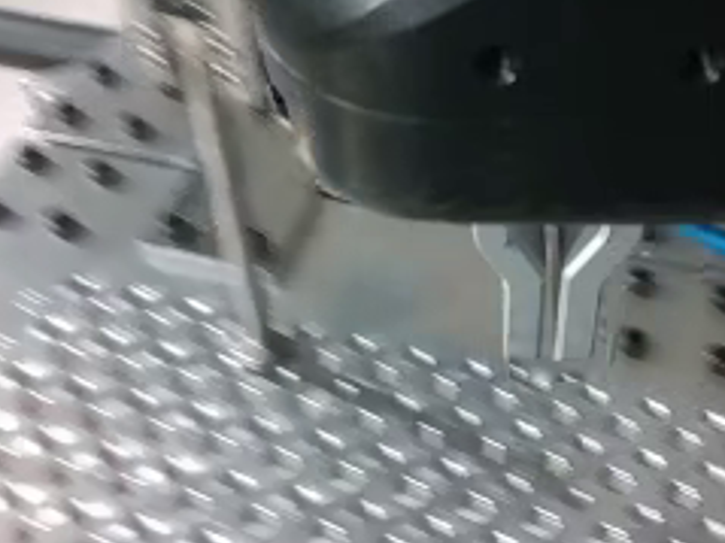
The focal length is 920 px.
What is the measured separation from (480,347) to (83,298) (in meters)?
0.14

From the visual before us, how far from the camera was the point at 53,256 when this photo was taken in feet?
1.16

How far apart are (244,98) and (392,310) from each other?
13.2 cm

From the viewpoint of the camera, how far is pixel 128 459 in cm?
29.2

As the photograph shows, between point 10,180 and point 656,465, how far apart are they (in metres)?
0.27

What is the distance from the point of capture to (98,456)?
29.3cm

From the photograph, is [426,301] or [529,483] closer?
[529,483]

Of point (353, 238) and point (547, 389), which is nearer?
point (547, 389)

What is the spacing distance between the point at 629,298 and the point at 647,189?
251 millimetres

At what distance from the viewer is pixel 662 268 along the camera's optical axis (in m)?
0.34

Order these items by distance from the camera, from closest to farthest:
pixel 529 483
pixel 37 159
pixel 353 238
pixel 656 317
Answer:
pixel 529 483 → pixel 656 317 → pixel 353 238 → pixel 37 159

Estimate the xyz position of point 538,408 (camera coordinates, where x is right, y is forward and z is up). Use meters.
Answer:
(0.057, 0.296, -0.045)

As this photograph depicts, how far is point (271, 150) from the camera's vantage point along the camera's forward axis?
0.38 metres

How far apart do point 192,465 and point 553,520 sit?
0.11m

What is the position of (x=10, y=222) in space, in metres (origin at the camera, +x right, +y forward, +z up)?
(-0.129, 0.364, 0.018)

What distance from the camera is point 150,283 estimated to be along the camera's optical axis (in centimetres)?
34.1

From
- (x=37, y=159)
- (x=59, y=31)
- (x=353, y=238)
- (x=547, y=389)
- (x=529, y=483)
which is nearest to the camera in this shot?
(x=529, y=483)

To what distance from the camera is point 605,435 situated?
0.946 feet

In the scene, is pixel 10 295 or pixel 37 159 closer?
pixel 10 295

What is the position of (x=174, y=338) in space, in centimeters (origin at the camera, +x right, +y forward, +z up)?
(-6.3, 32.3, -2.3)

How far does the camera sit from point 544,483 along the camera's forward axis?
0.28 meters

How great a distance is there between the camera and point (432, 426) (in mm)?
294

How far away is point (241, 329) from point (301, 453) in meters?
0.05
